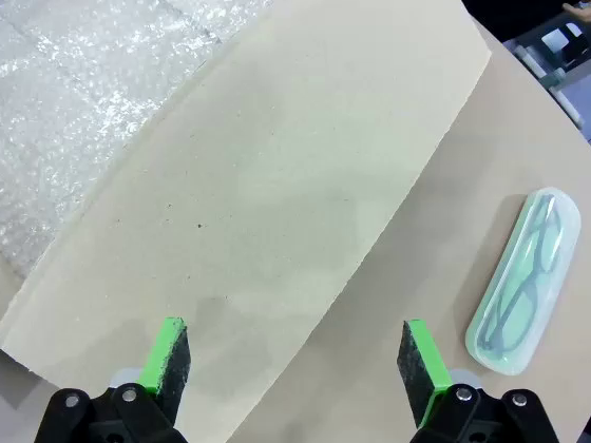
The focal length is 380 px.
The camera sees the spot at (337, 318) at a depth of 0.249 meters.
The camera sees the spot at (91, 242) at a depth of 0.139 meters.
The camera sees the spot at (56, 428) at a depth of 0.069 meters.
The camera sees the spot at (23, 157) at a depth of 0.213 meters.
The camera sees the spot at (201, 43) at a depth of 0.237 meters.
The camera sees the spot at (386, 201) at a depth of 0.207 meters.
